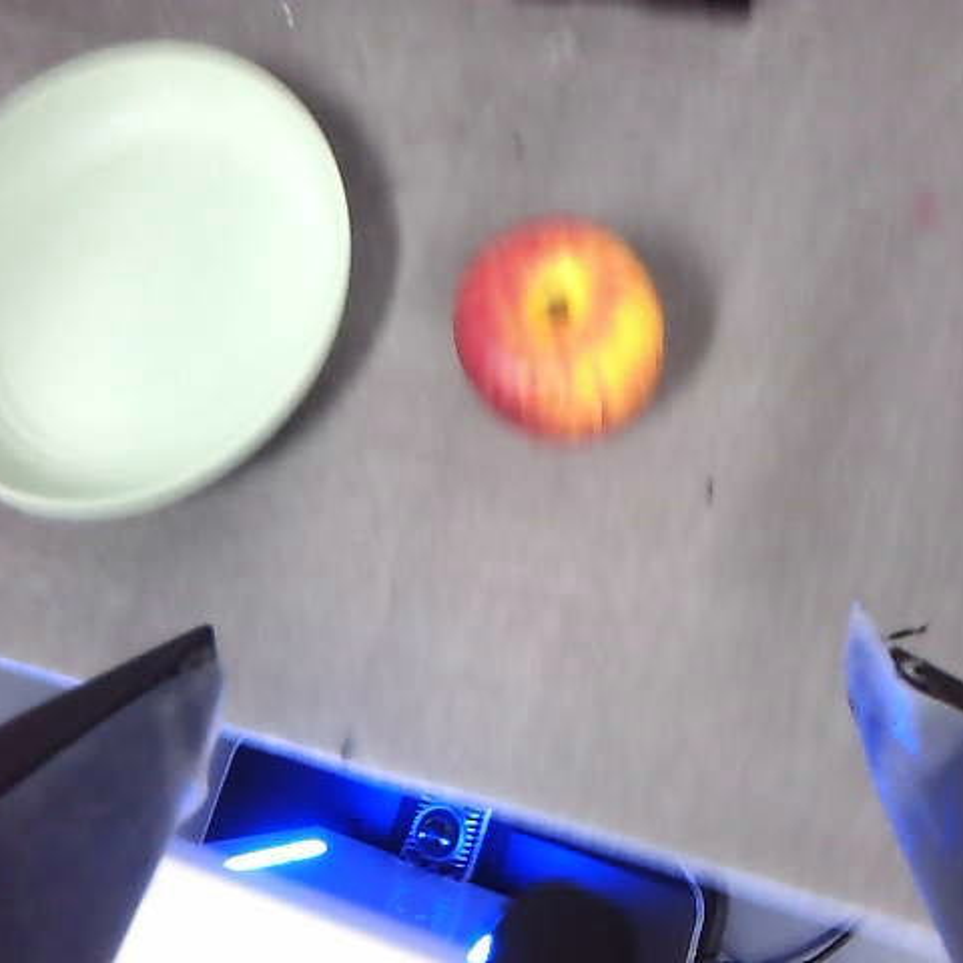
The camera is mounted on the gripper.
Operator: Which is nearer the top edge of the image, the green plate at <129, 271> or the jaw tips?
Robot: The green plate at <129, 271> is nearer the top of the image than the jaw tips.
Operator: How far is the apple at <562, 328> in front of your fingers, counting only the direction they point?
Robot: Approx. 171 mm.
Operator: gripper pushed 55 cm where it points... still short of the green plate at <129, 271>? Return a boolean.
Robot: false
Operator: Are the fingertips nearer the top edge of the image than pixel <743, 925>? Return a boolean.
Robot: True.
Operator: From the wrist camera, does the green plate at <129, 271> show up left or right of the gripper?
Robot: Pretty sure it's left.
